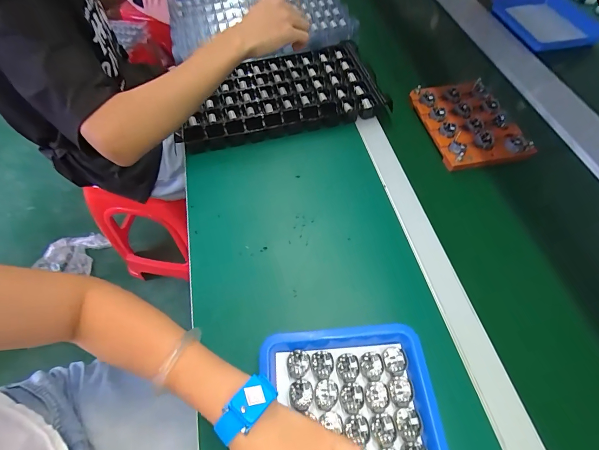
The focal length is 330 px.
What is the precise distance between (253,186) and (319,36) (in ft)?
1.194

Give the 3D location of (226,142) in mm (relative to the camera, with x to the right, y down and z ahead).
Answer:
(-118, -134, 536)

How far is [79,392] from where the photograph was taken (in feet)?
1.417

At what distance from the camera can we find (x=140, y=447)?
405 millimetres

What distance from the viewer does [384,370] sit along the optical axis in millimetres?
358

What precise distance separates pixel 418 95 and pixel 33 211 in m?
1.526

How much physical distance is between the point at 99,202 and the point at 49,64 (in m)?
0.501

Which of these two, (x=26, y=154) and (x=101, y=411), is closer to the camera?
(x=101, y=411)

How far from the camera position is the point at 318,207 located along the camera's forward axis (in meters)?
0.489

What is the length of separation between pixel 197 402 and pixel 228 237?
0.708 ft

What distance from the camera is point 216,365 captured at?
0.996ft

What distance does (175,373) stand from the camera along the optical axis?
0.298 m

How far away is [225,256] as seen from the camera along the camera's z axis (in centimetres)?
45.5

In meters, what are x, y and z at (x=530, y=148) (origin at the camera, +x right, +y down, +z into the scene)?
(0.370, -0.122, 0.529)

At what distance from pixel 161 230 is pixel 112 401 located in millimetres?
818

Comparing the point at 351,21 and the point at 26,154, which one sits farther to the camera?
the point at 26,154

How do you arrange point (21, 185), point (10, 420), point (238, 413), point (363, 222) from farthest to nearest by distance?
point (21, 185), point (363, 222), point (10, 420), point (238, 413)

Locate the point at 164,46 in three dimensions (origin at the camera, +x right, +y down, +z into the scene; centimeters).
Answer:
(-47.3, -62.6, 116.3)

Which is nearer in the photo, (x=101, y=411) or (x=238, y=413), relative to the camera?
(x=238, y=413)

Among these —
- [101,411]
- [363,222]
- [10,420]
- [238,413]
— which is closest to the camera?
[238,413]

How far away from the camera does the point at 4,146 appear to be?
1491 millimetres

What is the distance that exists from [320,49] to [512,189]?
115.8 centimetres

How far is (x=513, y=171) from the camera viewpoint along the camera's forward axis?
1.380 m
